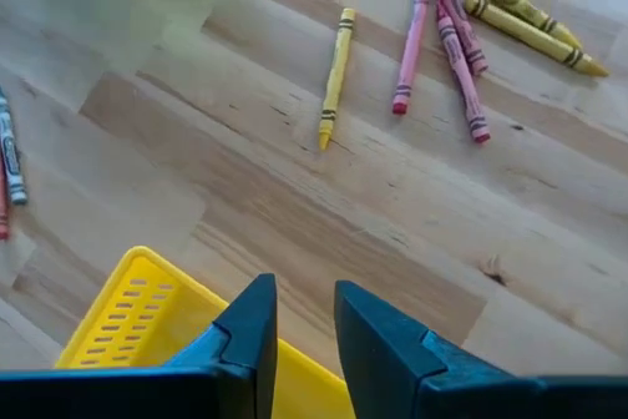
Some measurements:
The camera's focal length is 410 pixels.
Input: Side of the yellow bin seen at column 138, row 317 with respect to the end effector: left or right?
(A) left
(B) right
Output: A
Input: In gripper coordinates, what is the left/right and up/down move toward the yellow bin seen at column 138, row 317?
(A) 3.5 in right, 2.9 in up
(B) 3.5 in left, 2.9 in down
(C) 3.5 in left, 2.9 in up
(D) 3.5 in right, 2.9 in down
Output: B
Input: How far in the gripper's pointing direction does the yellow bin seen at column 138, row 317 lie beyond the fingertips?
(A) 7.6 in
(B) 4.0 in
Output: B
